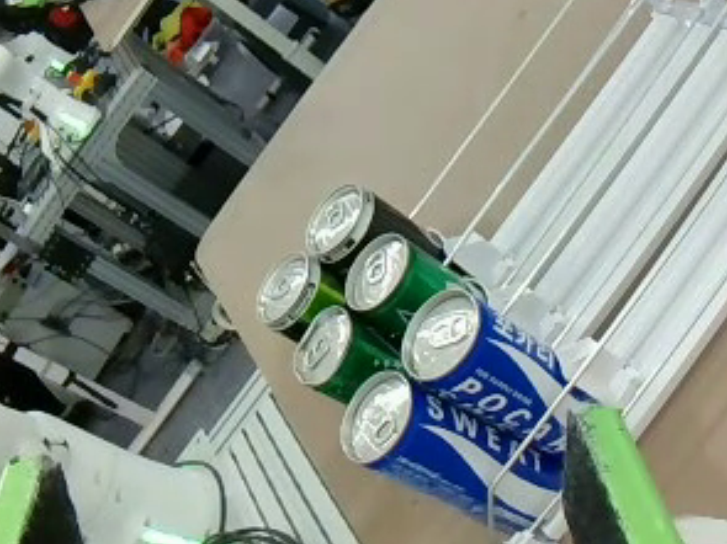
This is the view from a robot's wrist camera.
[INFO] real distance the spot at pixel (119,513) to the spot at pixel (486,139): 23 inches.
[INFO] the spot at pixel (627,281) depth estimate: 22 inches.
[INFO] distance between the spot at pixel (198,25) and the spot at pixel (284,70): 40 inches.
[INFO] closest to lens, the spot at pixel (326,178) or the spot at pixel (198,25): The spot at pixel (326,178).
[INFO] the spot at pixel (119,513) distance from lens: 38 inches.
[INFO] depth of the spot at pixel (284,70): 131 inches.
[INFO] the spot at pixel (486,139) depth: 30 inches.
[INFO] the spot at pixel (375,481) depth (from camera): 26 inches.
